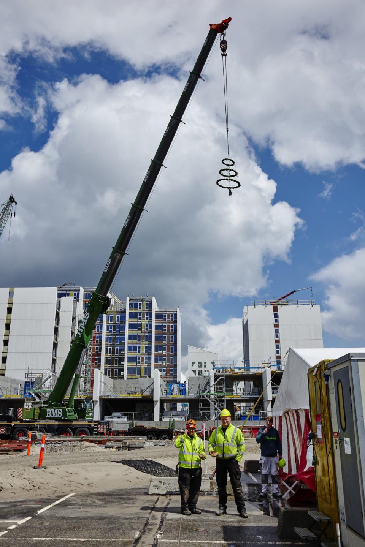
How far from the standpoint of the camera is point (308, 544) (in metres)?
6.27

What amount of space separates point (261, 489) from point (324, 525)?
4874 millimetres

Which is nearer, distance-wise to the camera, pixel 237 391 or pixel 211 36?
pixel 211 36

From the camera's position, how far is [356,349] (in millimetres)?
10836

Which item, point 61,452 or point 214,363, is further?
point 214,363

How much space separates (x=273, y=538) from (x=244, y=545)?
25.7 inches

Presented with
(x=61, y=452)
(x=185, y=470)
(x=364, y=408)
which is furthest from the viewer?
(x=61, y=452)

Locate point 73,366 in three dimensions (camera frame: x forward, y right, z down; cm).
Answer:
(2825, -700, 600)

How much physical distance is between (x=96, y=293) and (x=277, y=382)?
4147cm

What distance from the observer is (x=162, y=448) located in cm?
2700

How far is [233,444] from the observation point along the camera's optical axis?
26.8 ft

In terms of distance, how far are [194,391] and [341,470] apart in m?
53.0

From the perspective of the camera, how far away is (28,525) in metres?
7.32

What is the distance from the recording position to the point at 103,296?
1094 inches

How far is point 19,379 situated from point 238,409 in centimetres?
3960

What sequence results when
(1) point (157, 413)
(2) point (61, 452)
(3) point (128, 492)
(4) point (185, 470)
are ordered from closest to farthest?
(4) point (185, 470) → (3) point (128, 492) → (2) point (61, 452) → (1) point (157, 413)

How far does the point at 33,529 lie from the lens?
704cm

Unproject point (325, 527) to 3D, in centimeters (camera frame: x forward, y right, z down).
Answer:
(608, 198, 353)

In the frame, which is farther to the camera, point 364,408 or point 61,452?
point 61,452

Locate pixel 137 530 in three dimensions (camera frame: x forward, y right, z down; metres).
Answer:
(6.91, -0.71, 4.06)

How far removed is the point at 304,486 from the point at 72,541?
4467 millimetres

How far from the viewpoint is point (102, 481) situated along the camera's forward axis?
12.9 meters

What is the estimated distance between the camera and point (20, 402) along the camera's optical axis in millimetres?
63844
